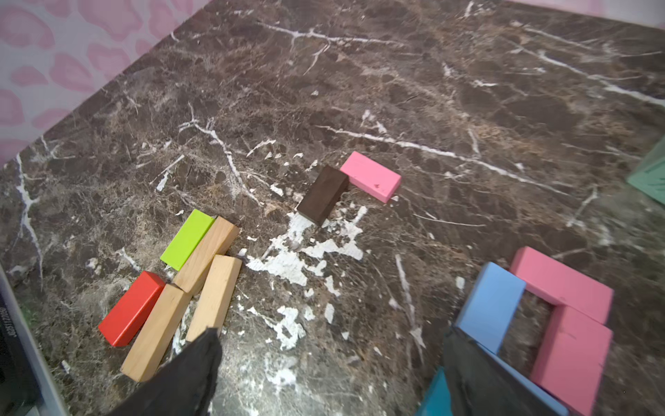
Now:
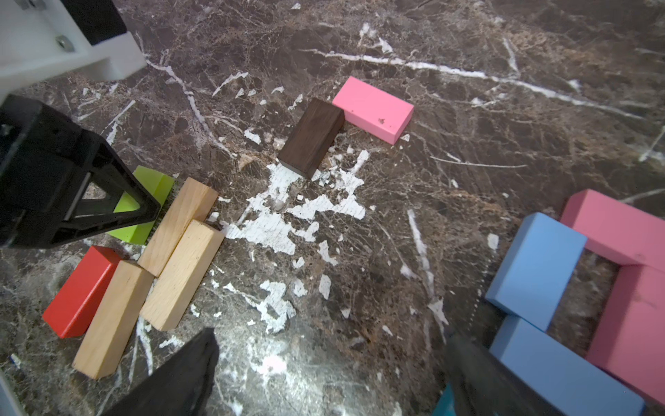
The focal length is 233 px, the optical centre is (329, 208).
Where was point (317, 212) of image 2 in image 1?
[325, 253]
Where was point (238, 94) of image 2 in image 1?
[267, 156]
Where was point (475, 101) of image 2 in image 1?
[447, 174]
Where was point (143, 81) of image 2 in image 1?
[191, 141]
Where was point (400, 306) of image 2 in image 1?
[388, 332]
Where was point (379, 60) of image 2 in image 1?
[376, 138]
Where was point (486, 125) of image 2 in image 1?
[455, 193]
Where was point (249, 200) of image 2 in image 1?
[272, 240]
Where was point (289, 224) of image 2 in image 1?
[302, 261]
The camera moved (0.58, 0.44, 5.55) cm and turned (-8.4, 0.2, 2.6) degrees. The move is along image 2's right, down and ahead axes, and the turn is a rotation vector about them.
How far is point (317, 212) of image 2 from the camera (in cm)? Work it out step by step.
Same point in image 1: (325, 253)
Lens distortion: small
Without the rotation = (325, 253) rotated by (8.4, -0.2, -2.6) degrees = (326, 218)
Shift in x = 326 - 317 = 9 px, too small to triangulate
Depth: about 18.7 cm
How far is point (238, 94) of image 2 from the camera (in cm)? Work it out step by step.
Same point in image 1: (267, 156)
Lens distortion: small, but non-square pixels can throw off triangulation
Depth: about 23.3 cm
